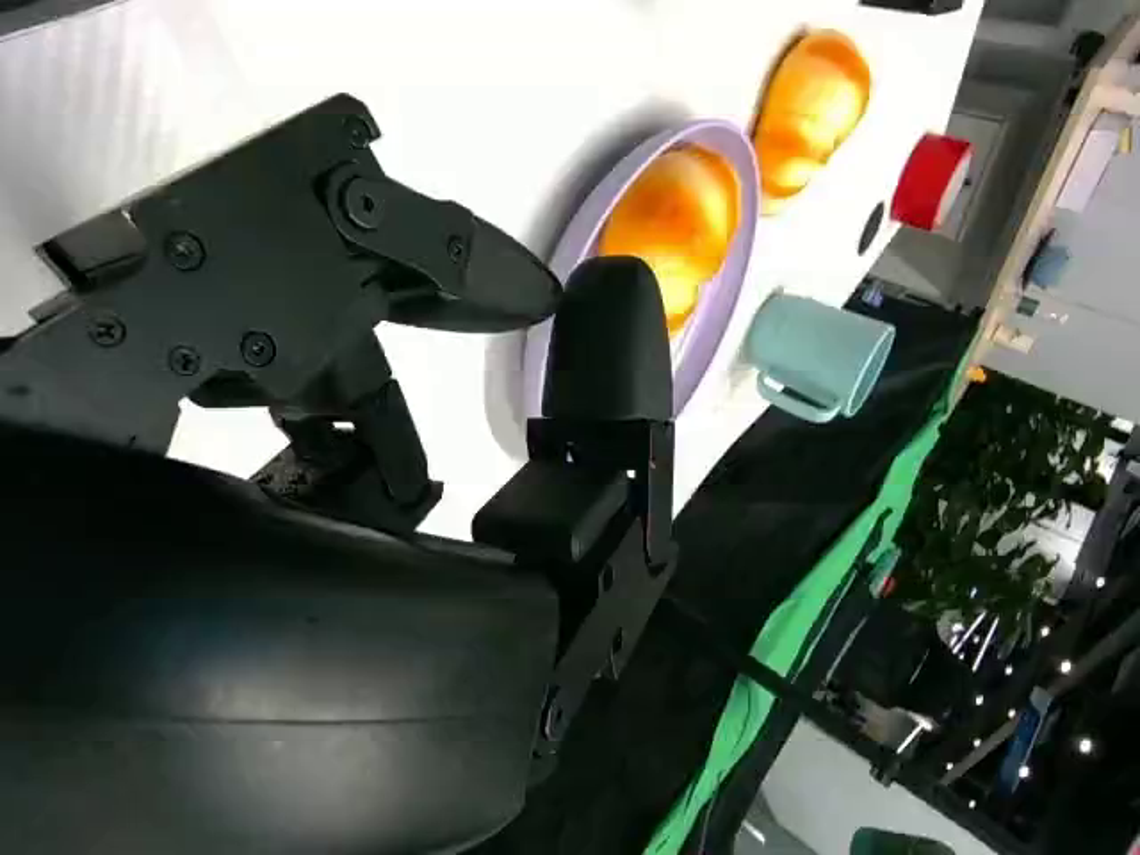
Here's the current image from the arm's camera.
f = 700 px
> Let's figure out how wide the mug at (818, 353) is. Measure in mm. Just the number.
112
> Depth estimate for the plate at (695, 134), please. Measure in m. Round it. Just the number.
0.32
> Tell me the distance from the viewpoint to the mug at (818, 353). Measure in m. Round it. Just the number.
0.53
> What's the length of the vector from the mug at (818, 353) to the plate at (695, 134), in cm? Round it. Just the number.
26
